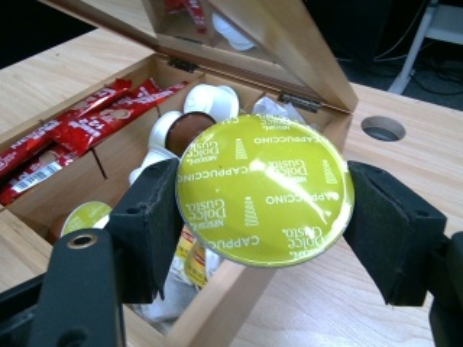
The yellow-green lid seen at (264, 190) is approximately five centimetres in width.
From where the picture was taken, the yellow-green lid seen at (264, 190) is about eight centimetres away.
